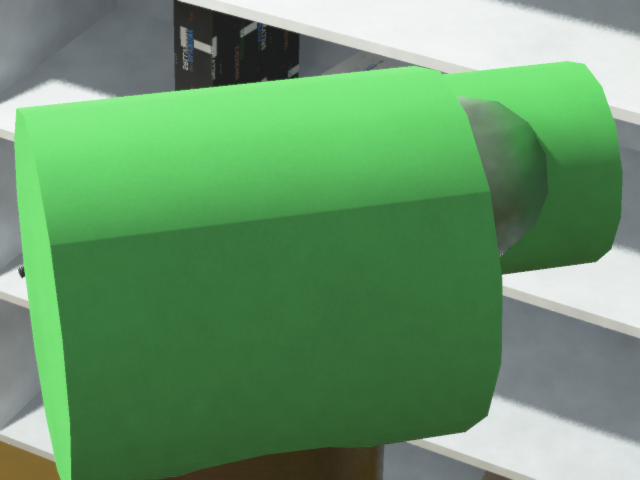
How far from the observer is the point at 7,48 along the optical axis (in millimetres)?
2072

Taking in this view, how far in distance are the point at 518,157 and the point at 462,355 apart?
0.885 ft

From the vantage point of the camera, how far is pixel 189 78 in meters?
2.009

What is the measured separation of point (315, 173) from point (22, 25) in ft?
5.775

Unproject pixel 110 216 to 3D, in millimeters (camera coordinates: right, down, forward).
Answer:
(-42, -5, 364)

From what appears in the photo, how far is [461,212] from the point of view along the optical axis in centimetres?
37.8

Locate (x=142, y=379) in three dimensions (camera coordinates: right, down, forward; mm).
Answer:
(-36, 28, 366)

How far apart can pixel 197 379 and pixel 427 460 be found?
193.5 centimetres

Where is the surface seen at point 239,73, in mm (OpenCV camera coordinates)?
(-89, -185, 2027)

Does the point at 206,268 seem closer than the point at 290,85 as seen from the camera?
Yes

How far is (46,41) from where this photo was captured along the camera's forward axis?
214.3cm

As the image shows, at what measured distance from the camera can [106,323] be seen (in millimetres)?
360

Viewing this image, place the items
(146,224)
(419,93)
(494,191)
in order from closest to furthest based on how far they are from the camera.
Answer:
(146,224)
(419,93)
(494,191)

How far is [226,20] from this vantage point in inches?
77.48

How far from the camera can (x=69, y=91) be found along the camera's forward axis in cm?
209.5

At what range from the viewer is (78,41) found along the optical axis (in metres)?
2.194

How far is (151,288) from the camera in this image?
1.189 ft

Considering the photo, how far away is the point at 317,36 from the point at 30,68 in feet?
1.640

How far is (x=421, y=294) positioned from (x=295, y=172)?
36 millimetres

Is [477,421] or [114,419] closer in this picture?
[114,419]

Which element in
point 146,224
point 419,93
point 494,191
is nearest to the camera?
point 146,224

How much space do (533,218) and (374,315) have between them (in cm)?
33.2
